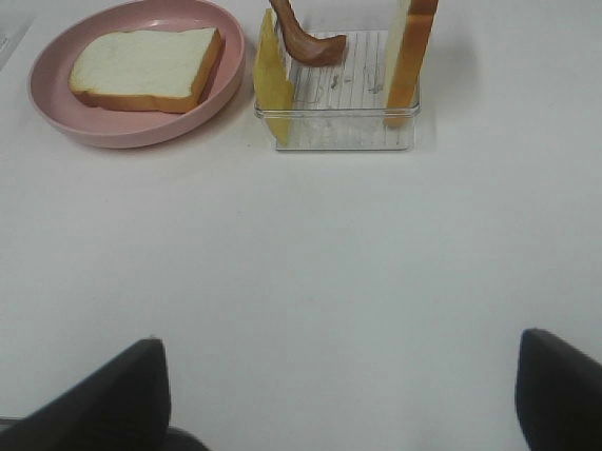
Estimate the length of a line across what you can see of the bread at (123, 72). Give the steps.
Physical size ~ 13.0 cm
Opposite edges: (69, 75), (211, 69)
Size in pixels = sqrt((211 - 69)**2 + (75 - 69)**2) = 142 px
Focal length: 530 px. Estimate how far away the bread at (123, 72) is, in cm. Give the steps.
Distance = focal length * physical size / size in pixels = 530 * 13.0 / 142 = 48.5 cm
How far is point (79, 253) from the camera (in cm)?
40.9
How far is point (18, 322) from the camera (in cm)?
37.9
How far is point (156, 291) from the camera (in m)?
0.384
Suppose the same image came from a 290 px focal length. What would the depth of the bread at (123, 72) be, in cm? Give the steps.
Distance = focal length * physical size / size in pixels = 290 * 13.0 / 142 = 26.5 cm
